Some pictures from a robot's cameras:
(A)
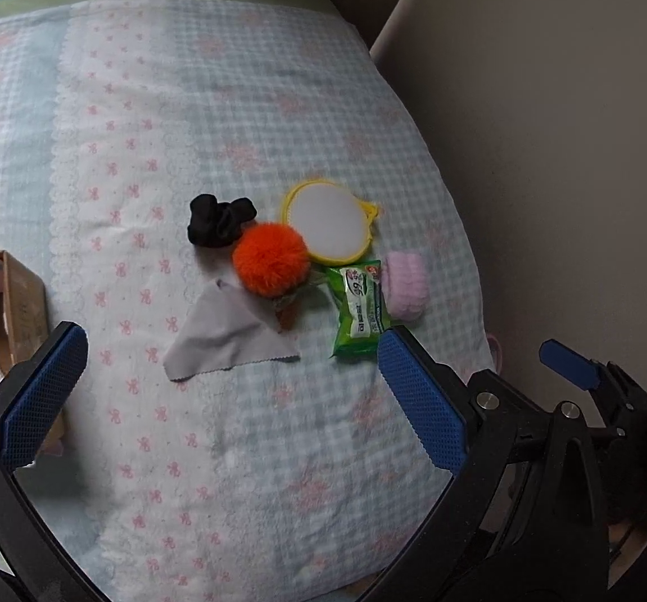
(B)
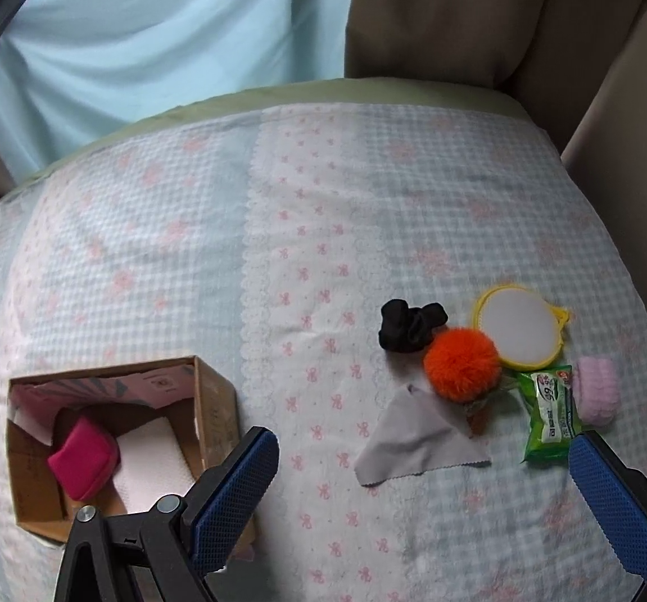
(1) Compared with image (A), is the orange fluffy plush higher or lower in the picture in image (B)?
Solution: Lower
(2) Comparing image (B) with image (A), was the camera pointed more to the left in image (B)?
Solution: Yes
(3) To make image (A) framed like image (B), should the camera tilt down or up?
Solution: Up
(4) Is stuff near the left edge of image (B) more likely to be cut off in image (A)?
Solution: Yes
